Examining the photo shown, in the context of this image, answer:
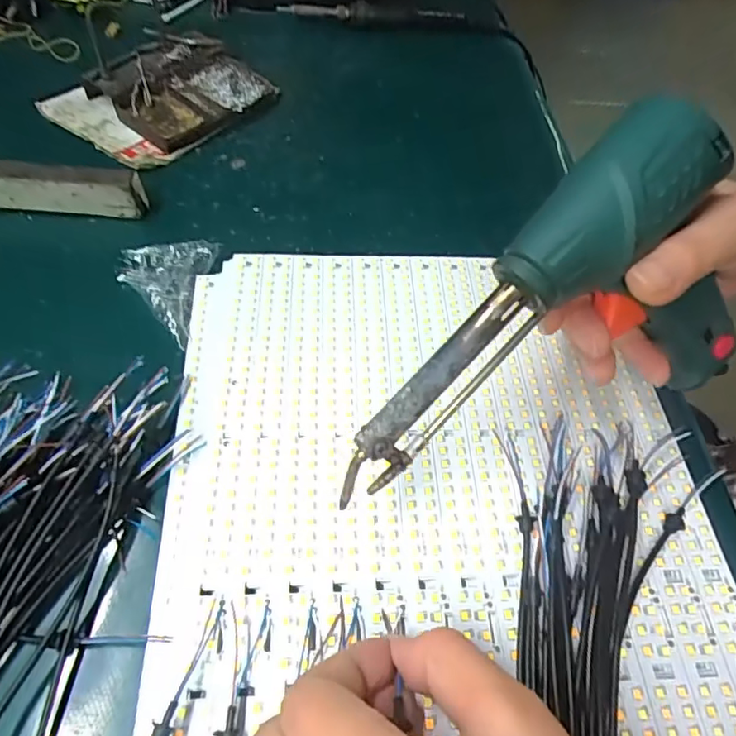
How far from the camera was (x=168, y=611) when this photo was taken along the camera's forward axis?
0.226 m

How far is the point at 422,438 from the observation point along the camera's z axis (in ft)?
0.722

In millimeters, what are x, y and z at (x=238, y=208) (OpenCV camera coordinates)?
(-91, -112, 384)

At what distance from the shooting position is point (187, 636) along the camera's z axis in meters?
0.216

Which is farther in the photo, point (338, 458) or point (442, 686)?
point (338, 458)

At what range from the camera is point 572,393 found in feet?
0.955

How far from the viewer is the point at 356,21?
0.528 metres

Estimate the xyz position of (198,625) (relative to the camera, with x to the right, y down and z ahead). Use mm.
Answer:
(-67, 102, 216)

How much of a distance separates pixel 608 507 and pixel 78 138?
43.3 cm

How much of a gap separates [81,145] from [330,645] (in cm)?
39.1

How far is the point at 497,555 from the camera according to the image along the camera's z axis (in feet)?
0.785

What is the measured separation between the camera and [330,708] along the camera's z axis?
15.6cm

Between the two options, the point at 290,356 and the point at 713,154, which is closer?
the point at 713,154

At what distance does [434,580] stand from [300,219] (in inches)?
10.08

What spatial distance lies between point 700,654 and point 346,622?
0.144 m

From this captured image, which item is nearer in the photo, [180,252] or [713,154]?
[713,154]

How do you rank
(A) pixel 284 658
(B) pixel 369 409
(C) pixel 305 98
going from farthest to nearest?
1. (C) pixel 305 98
2. (B) pixel 369 409
3. (A) pixel 284 658

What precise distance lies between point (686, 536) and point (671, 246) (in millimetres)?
135

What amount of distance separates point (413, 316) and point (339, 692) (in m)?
0.201

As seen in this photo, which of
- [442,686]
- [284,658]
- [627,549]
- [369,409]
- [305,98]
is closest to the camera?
[442,686]

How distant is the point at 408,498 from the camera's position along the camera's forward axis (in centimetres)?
25.1

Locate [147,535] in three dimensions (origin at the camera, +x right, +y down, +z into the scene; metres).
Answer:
(-0.101, 0.077, 0.251)

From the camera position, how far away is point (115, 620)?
229mm
